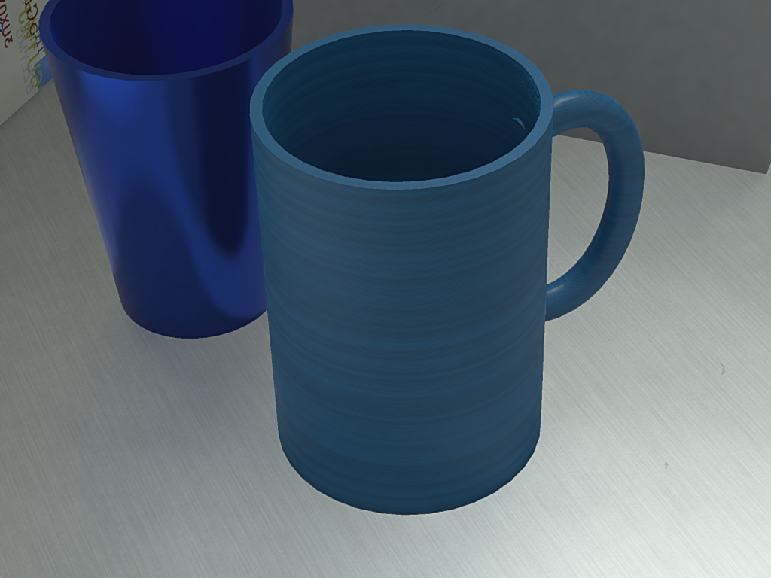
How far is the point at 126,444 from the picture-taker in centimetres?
48.8

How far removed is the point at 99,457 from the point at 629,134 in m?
0.170

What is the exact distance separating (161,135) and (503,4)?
0.159 meters

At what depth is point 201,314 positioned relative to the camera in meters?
0.516

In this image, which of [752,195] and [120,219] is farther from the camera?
[752,195]

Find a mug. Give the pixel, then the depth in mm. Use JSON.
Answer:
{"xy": [419, 264], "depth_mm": 411}

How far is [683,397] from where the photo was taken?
19.57 inches

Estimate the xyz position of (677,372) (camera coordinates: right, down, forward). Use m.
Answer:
(0.084, 0.024, 0.505)

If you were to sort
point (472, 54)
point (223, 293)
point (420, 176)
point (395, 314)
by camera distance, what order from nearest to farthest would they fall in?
point (395, 314) < point (472, 54) < point (420, 176) < point (223, 293)

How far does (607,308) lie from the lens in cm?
52.9

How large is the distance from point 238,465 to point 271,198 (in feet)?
0.305

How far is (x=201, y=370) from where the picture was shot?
512 millimetres

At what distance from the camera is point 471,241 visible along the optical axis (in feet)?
1.350

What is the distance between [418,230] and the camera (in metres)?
0.405

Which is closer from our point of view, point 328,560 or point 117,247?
point 328,560

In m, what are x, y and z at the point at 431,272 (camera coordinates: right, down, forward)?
(0.011, -0.004, 0.413)

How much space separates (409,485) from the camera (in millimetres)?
457

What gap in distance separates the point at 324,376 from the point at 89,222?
158 millimetres
